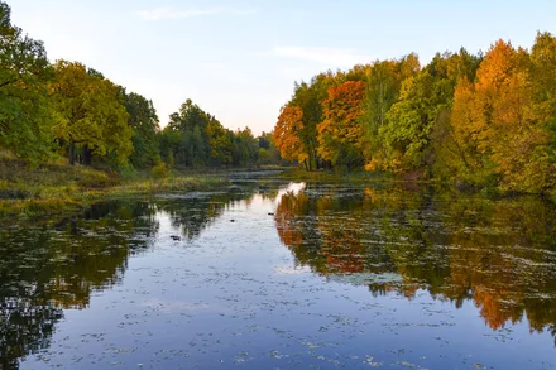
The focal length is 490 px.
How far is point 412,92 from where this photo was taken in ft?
204

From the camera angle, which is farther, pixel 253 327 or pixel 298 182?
pixel 298 182

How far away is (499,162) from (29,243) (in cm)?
3850

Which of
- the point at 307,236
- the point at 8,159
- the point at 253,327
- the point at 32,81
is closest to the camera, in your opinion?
the point at 253,327

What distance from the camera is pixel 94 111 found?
56438 mm

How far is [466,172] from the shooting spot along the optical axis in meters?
51.2

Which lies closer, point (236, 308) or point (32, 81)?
point (236, 308)

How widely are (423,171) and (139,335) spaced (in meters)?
58.5

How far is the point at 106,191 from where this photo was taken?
45439mm

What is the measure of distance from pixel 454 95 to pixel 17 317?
55564 millimetres

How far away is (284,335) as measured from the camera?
10760 mm

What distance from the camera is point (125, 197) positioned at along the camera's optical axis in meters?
44.4

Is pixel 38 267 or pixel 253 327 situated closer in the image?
pixel 253 327

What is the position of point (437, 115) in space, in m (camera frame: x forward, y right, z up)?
(59.57, 19.83, 8.61)

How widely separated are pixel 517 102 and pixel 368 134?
1118 inches

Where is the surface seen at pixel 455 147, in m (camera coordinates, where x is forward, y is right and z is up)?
(52.41, 19.44, 4.15)

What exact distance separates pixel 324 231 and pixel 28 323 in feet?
51.9

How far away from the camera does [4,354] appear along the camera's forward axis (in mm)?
9831

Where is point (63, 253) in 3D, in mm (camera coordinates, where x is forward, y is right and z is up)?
(19373, -8248, -2648)

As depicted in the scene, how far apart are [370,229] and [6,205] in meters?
21.8

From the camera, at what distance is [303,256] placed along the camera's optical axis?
19.2m

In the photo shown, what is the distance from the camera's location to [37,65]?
37255 mm

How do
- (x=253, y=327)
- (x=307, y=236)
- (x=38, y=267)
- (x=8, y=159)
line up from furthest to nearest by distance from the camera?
(x=8, y=159), (x=307, y=236), (x=38, y=267), (x=253, y=327)
